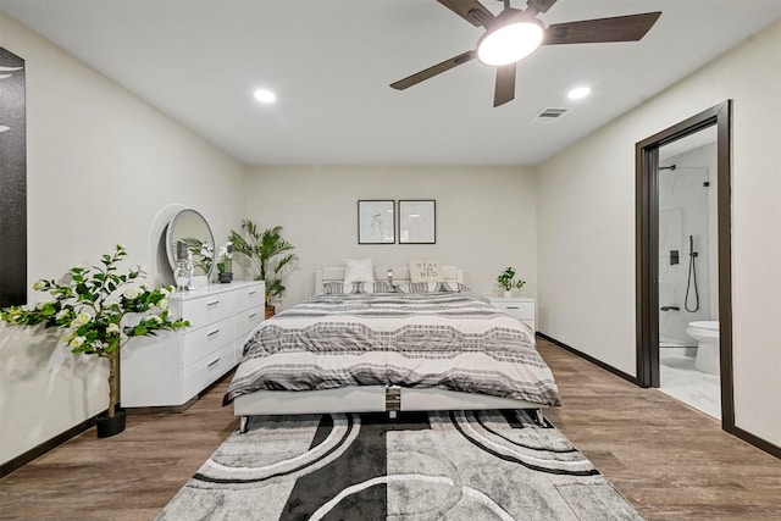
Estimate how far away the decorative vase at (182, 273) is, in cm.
303.1
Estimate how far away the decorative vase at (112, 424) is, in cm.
220.3
